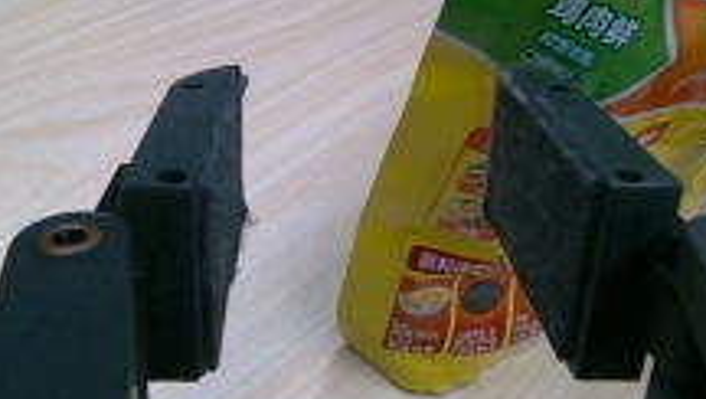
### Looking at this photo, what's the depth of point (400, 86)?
About 30.7 cm

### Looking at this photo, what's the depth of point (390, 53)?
About 32.2 cm

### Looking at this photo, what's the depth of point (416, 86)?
About 14.1 cm

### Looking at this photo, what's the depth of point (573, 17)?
About 12.4 cm

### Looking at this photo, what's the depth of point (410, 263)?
About 17.5 cm

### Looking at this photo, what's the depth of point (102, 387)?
About 5.6 cm

